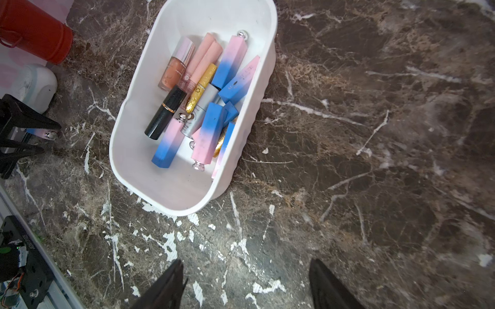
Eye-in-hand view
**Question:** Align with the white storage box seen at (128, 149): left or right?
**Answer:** Should be left.

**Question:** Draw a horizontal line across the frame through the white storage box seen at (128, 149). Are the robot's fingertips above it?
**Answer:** No.

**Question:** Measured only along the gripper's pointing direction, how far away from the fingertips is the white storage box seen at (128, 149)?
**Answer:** 151 millimetres in the pointing direction.

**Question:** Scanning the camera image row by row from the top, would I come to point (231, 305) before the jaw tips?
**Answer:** No.

